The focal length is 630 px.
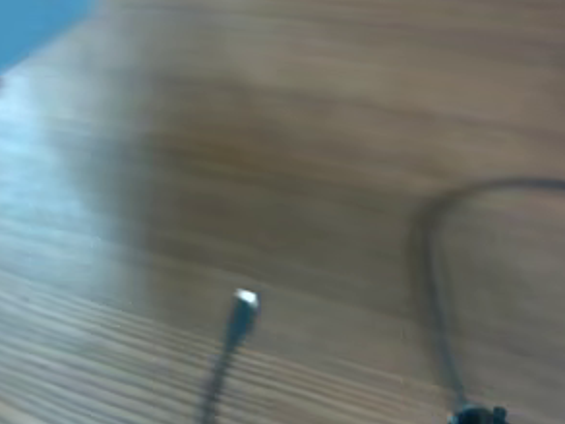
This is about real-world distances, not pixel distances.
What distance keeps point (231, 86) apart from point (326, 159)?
0.298 feet

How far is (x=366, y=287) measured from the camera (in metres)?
0.434

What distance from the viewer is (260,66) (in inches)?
18.69

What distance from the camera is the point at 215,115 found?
0.470m

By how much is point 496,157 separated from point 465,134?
0.079 feet

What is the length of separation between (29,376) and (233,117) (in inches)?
9.67

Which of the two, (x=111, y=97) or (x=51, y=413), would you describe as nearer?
(x=51, y=413)

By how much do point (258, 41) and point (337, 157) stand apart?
10.9 centimetres

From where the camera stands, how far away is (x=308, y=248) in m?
0.443

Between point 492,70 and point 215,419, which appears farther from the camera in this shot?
point 492,70

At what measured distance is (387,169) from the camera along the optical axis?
44.9cm

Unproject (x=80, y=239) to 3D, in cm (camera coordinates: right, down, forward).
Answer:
(-15.3, 2.1, 46.0)

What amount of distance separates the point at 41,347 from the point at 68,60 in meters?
0.232

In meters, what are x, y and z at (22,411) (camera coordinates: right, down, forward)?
(-0.190, 0.148, 0.437)

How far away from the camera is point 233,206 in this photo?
0.454 meters

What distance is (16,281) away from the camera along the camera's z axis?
0.458 meters

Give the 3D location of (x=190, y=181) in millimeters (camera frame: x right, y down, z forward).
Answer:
(-68, -23, 461)

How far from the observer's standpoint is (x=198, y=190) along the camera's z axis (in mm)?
459

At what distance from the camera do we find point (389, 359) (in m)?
0.423

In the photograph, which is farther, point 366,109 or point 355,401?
point 366,109

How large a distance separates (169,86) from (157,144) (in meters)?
0.047
